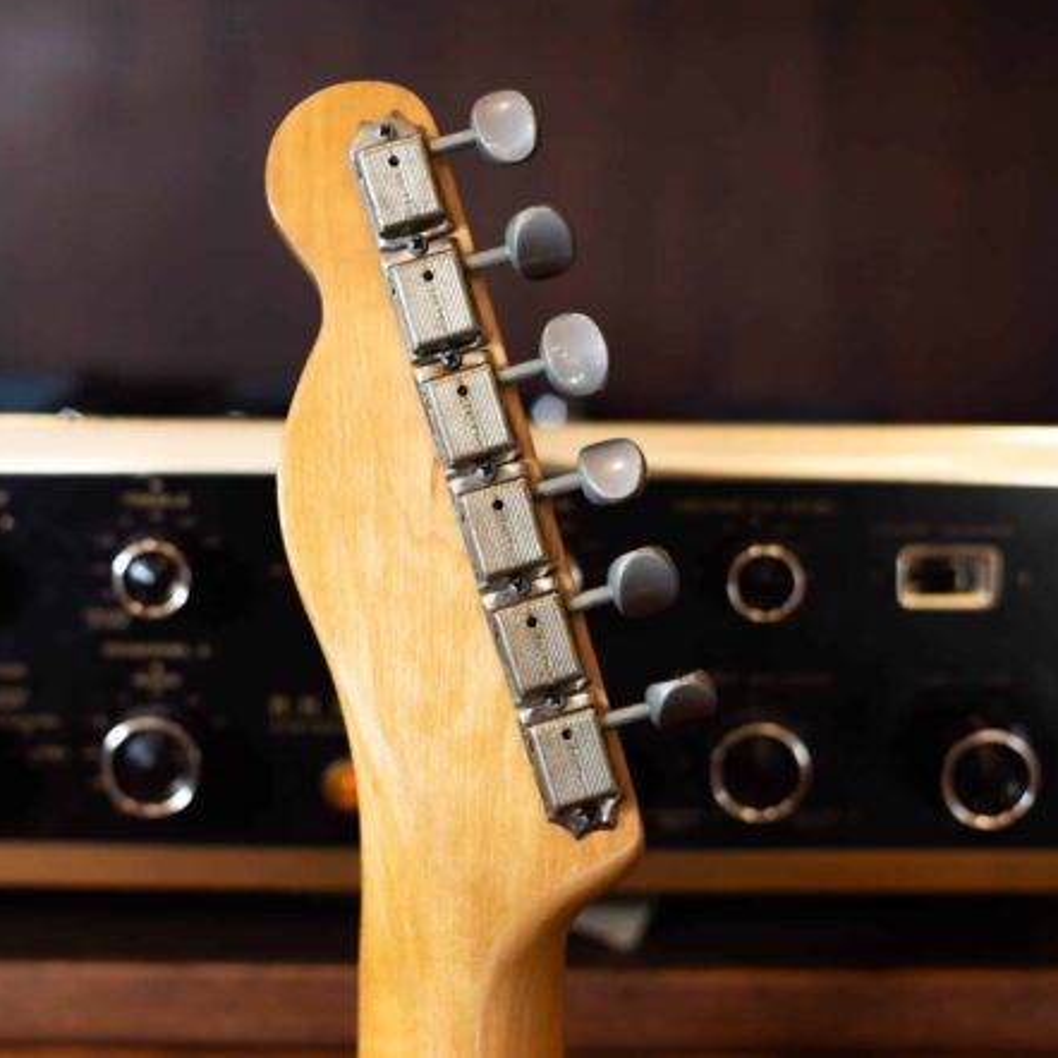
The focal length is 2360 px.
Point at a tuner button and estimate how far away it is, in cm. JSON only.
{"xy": [496, 130], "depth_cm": 49.6}
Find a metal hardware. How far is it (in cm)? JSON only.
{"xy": [494, 436], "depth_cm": 49.9}
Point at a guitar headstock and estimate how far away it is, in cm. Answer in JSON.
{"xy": [453, 515], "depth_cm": 50.3}
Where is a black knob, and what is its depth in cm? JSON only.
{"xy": [759, 771], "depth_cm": 59.8}
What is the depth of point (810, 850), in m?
0.607
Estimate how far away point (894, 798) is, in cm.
60.7
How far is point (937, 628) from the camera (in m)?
0.604
